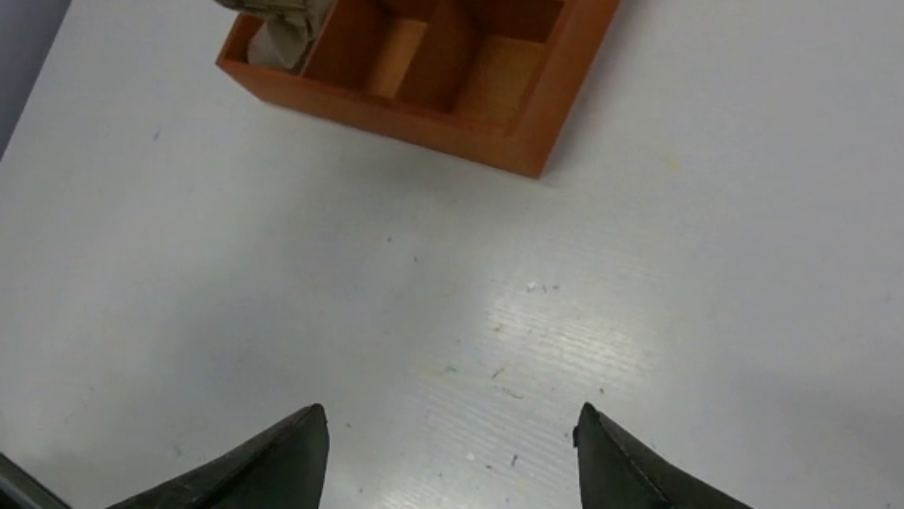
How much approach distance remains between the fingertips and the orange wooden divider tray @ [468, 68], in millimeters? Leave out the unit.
336
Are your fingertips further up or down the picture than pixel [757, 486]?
Up
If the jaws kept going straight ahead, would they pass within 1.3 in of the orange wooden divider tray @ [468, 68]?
No
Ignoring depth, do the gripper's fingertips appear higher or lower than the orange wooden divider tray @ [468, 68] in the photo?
Lower
